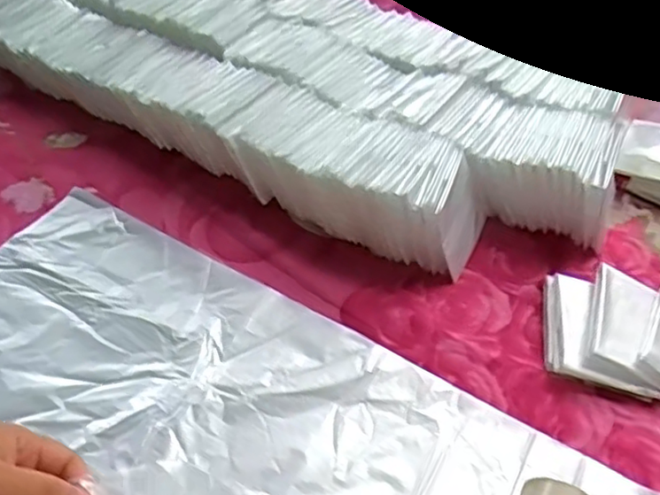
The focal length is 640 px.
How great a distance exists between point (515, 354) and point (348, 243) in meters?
0.143

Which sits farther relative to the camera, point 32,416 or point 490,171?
point 490,171

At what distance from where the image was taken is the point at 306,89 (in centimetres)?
54.4

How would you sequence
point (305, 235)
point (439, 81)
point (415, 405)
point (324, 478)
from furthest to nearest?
point (439, 81), point (305, 235), point (415, 405), point (324, 478)

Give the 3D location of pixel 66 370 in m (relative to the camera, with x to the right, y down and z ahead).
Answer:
(-0.168, 0.078, 0.388)

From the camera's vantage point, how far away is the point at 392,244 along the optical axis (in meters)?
0.468

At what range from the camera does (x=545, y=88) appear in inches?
22.13

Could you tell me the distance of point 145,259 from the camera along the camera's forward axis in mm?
455

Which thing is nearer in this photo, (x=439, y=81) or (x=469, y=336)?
(x=469, y=336)

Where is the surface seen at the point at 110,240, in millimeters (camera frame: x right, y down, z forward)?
(-166, -5, 467)

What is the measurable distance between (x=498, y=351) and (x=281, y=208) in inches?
7.81

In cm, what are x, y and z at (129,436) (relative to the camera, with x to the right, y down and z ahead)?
(-11.8, 11.1, 35.8)

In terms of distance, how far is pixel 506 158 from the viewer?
0.494 m

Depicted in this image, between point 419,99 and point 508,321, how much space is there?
19.8 cm

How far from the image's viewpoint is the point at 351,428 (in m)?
0.381

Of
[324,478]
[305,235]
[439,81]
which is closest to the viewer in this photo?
[324,478]

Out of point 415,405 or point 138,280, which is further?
point 138,280

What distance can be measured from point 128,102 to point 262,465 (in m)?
0.326

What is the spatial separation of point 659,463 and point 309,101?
0.356 m

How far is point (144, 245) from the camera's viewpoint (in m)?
0.466

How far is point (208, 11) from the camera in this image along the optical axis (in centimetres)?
59.2

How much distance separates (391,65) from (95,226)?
29.5 cm

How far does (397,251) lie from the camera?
1.547ft
